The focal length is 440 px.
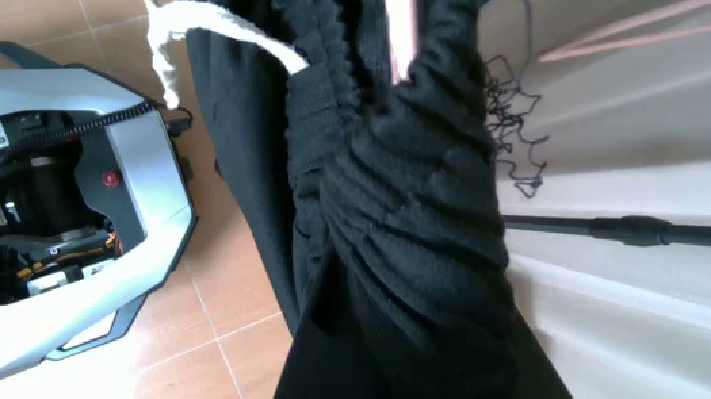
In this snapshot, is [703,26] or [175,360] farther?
[175,360]

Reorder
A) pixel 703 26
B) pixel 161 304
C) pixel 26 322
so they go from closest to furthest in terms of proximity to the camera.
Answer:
pixel 703 26, pixel 26 322, pixel 161 304

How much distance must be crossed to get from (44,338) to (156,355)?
32.0 centimetres

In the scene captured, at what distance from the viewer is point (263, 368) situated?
1.112 meters

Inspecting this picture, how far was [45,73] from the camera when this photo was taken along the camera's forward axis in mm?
799

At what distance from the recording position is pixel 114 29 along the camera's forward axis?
1.060 meters

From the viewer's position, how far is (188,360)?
1066 millimetres

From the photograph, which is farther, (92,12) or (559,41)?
(92,12)

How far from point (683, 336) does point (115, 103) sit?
3.634 ft

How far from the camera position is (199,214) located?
1.076 metres

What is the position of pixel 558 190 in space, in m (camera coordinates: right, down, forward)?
(0.432, -0.020, 0.920)

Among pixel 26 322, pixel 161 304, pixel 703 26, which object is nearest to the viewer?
pixel 703 26

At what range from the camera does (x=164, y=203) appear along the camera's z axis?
83.1 cm

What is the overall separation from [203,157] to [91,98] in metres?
0.312

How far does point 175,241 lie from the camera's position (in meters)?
0.813

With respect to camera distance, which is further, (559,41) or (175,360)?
(175,360)

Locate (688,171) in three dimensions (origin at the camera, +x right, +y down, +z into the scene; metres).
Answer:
(0.489, -0.042, 0.628)

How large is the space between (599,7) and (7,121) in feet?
3.362

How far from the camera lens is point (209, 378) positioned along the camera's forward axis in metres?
1.079

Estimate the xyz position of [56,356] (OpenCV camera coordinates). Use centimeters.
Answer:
(-56.6, 29.8, 81.4)

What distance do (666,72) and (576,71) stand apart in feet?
0.544

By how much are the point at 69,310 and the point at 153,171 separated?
285 millimetres

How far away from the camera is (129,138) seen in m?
0.825
